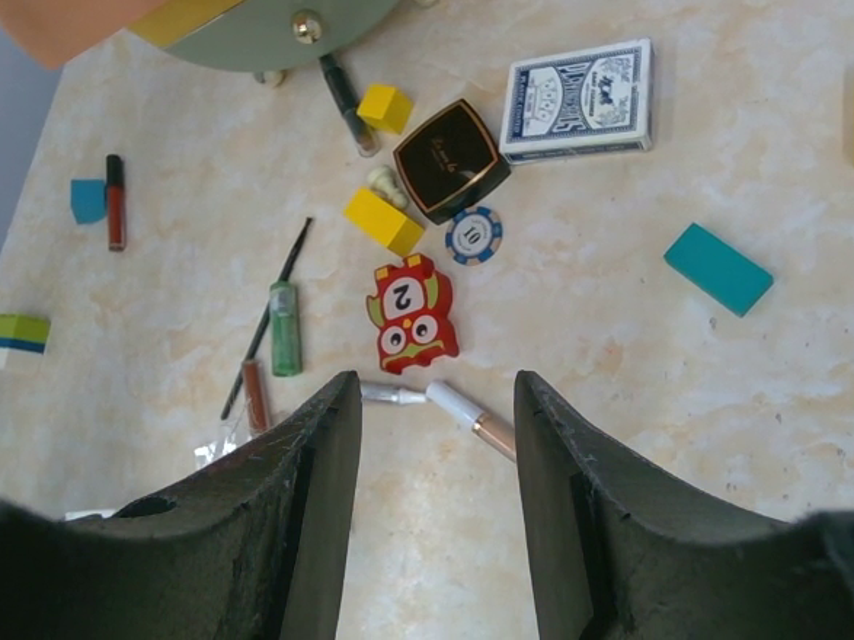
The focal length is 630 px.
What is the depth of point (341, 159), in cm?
48.3
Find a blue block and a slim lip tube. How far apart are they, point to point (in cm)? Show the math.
Blue block: at (709, 262), depth ≈ 32.8 cm
Slim lip tube: at (117, 232), depth ≈ 57.9 cm
Offset in the image plane ≈ 44.7 cm
Depth offset = 57.9 − 32.8 = 25.1 cm
Straight-line distance = √(offset in the image plane² + depth offset²) = √(44.7² + 25.1²) = 51.3 cm
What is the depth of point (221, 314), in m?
0.500
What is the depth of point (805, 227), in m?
0.323
